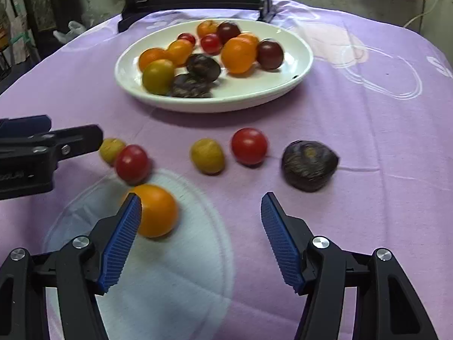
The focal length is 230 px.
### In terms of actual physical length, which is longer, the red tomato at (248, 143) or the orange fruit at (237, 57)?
orange fruit

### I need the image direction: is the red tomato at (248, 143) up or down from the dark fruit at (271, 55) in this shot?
down

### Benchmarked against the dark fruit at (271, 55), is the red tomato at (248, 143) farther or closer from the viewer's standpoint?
closer

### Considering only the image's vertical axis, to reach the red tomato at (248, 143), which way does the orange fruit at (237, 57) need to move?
down

